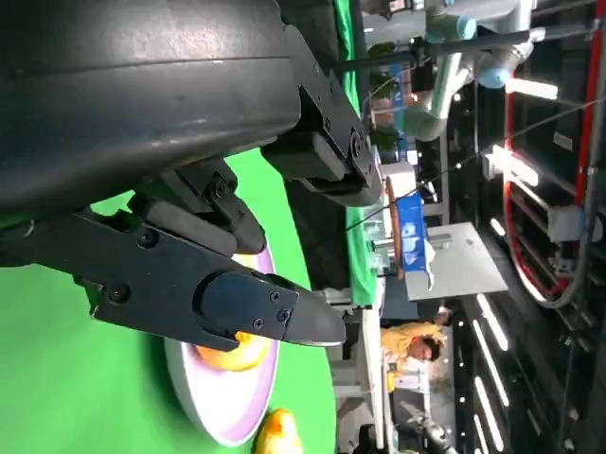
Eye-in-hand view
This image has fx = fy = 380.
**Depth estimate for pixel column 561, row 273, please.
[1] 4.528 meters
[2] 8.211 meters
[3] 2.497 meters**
1

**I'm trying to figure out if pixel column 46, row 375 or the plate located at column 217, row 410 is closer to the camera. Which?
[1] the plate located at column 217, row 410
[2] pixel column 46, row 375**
2

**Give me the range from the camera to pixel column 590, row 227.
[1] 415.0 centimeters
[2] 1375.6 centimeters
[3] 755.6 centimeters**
1

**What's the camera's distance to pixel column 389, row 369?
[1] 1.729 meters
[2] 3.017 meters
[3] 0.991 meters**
2

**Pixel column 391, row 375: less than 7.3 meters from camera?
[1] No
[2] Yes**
2

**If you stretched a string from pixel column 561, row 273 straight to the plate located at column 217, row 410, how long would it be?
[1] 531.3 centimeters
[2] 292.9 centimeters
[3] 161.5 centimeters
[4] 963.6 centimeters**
1

